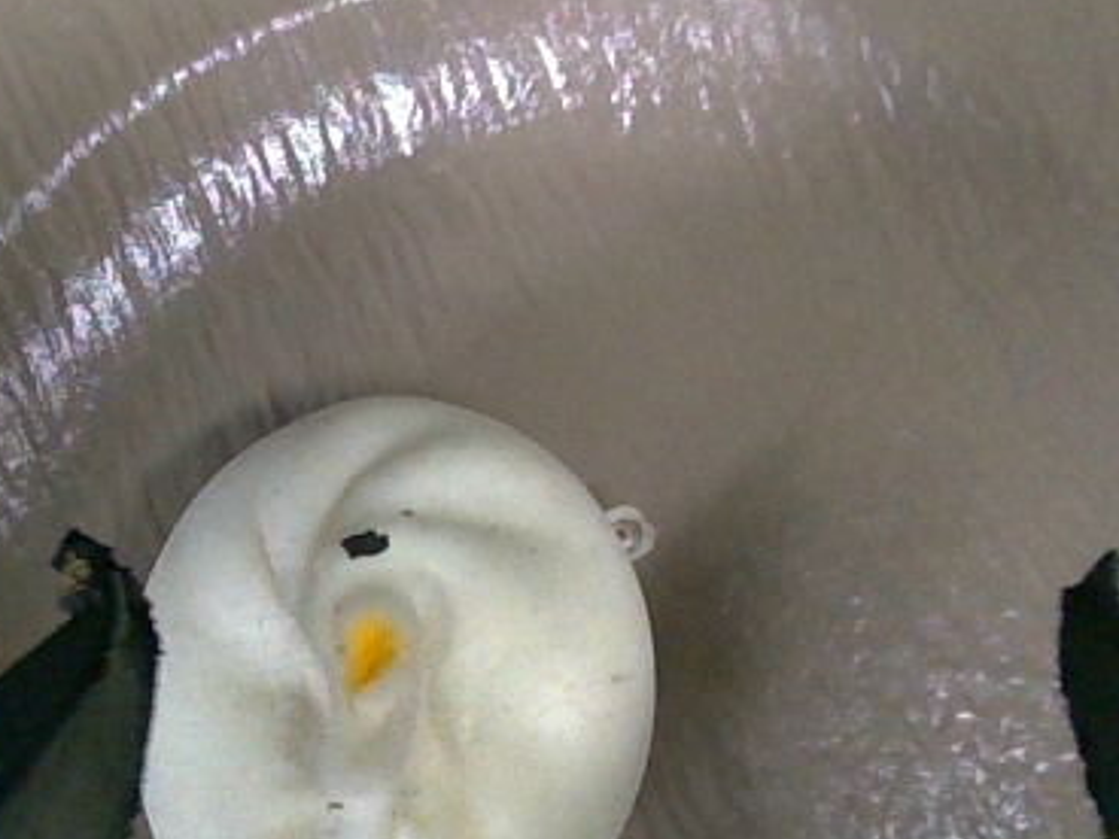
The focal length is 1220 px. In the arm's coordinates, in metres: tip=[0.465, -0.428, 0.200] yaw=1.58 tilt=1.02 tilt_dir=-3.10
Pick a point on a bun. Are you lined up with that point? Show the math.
Bun: at (402, 737)
Spot straight below the gripper: (584, 689)
Offset right in the image ≈ -0.018 m
Offset up in the image ≈ -0.005 m
Image right, in the arm's axes = (cos(yaw), sin(yaw)) = (cos(1.58), sin(1.58)) = (-0.009, 1.000)
Image up, in the arm's axes = (-sin(yaw), cos(yaw)) = (-1.000, -0.009)
Move = offset right × image right + offset up × image up = -0.018 × (-0.009, 1.000) + (-0.005) × (-1.000, -0.009) = (0.005, -0.018) m
New position = tip + move = (0.465, -0.428) + (0.005, -0.018) = (0.470, -0.446) m
Length of the move = √(0.005² + (-0.018)²) = 0.019 m
Lined up (within 0.02 m)? 0.019 < 0.02, so yes
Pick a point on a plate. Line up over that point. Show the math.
Plate: at (731, 168)
Spot straight below the gripper: (584, 689)
Offset right in the image ≈ 0.022 m
Offset up in the image ≈ 0.071 m
Image right, in the arm's axes = (cos(yaw), sin(yaw)) = (cos(1.58), sin(1.58)) = (-0.009, 1.000)
Image up, in the arm's axes = (-sin(yaw), cos(yaw)) = (-1.000, -0.009)
Move = offset right × image right + offset up × image up = 0.022 × (-0.009, 1.000) + 0.071 × (-1.000, -0.009) = (-0.071, 0.021) m
New position = tip + move = (0.465, -0.428) + (-0.071, 0.021) = (0.394, -0.407) m
Length of the move = √((-0.071)² + 0.021²) = 0.074 m
Lined up before the move (within 0.02 m)? 0.074 ≥ 0.02, so no
